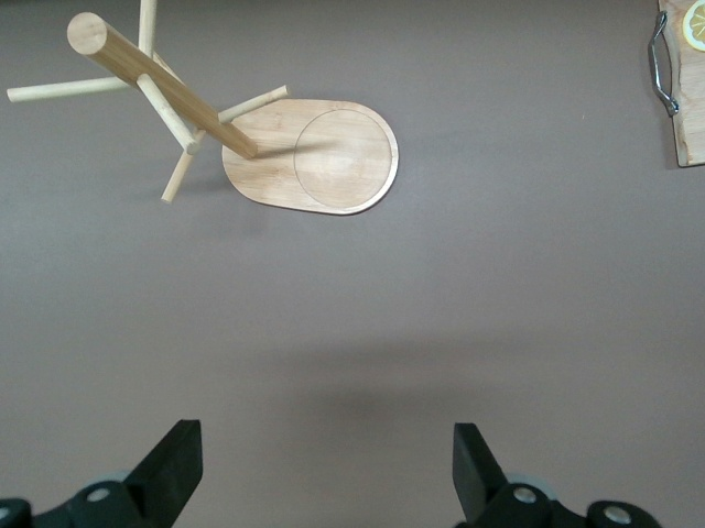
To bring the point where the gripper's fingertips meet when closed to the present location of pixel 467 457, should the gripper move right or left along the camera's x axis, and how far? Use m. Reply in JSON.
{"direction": "right", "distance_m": 0.044}

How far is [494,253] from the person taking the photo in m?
0.512

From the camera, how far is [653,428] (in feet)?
1.655

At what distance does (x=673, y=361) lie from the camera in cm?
50.0

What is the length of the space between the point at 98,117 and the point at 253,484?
1.692ft

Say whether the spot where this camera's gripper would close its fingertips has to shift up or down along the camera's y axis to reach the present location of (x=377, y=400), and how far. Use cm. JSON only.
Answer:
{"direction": "down", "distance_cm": 10.2}

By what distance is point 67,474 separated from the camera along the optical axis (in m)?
0.569

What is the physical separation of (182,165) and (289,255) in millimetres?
188

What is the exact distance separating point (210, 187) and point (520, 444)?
1.637 feet

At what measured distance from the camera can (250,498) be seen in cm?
54.9

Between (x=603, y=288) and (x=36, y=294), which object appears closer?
(x=603, y=288)

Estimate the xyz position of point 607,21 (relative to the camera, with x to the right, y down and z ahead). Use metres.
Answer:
(0.291, -0.287, 0.490)

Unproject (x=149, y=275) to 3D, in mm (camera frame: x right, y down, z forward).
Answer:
(-267, 9, 549)

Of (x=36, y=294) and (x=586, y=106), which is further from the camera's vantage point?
(x=36, y=294)

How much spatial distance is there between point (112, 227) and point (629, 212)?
63.9 cm

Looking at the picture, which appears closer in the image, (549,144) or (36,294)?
(549,144)

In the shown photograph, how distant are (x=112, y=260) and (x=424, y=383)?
16.91 inches

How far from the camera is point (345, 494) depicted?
1.766ft

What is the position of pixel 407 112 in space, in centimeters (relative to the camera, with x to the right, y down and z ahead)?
(6.1, -18.8, 51.4)

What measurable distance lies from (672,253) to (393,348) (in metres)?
0.345

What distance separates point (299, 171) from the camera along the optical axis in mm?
518

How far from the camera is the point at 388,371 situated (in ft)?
1.731

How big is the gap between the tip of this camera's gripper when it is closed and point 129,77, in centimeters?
26.3

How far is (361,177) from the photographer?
51.1 cm

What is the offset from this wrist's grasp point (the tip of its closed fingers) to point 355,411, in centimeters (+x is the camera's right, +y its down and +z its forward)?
(0.9, 11.7, 36.9)
